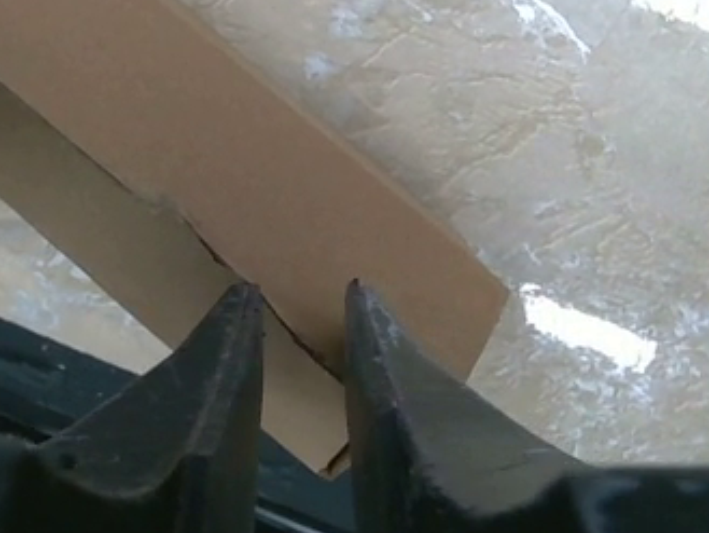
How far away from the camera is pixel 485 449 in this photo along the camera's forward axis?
79 millimetres

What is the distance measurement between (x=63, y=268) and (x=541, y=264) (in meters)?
0.163

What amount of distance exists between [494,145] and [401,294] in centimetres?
12.1

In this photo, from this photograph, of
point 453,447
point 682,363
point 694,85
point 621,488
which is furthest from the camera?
point 682,363

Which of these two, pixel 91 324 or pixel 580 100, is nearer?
pixel 580 100

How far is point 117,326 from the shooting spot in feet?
0.972

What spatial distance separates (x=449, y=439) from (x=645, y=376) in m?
0.221

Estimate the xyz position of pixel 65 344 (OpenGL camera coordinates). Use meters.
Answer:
(-0.103, -0.027, -0.299)

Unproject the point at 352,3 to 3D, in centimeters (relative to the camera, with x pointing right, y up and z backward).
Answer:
(-0.1, 8.3, -26.2)

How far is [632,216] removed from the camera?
10.74 inches

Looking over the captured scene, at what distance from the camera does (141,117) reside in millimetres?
158

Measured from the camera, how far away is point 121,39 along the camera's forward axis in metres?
0.165

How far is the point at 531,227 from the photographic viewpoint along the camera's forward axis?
10.87 inches

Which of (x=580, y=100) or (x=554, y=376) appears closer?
(x=580, y=100)

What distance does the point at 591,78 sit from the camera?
0.263 m

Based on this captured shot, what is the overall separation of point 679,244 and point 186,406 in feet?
0.724

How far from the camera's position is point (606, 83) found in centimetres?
26.3

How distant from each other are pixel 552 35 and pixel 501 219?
60 millimetres

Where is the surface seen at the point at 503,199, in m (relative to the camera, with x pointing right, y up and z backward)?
(0.047, 0.022, -0.275)

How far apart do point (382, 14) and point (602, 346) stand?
0.129m

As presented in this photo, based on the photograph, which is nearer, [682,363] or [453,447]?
[453,447]

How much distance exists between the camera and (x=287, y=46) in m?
0.267

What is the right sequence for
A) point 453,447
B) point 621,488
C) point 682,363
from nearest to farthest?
point 621,488, point 453,447, point 682,363
